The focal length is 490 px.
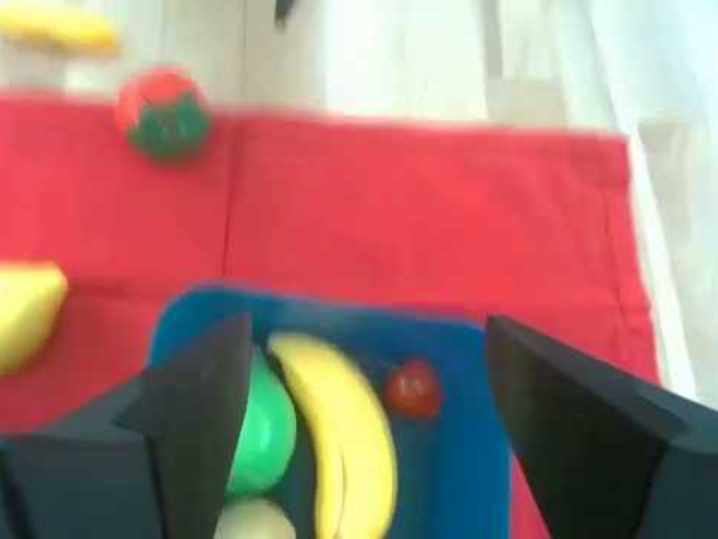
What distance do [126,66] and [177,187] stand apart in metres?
0.079

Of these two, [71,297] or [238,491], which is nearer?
[238,491]

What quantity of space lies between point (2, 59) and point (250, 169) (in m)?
0.147

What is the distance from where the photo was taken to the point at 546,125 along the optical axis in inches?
11.42

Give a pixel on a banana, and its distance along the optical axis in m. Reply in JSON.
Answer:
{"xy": [335, 427], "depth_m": 0.191}

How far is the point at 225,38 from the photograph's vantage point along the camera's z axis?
269 millimetres

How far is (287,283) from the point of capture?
0.793 feet

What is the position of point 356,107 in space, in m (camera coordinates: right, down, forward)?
(-0.002, -0.091, 0.272)

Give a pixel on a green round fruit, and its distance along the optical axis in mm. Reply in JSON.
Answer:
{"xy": [264, 431], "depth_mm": 172}

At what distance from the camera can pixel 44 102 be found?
23.7cm

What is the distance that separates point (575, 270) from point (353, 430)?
15.1cm

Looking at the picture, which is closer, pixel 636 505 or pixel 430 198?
pixel 636 505

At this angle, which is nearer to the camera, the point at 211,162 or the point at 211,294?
the point at 211,294

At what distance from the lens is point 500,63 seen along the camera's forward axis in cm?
29.7

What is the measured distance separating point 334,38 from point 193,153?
0.113 m

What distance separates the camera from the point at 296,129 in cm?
26.0

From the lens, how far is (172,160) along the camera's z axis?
0.238 m

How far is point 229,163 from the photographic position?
0.248m

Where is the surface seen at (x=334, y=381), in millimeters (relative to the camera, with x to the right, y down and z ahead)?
(-10, 45, 194)
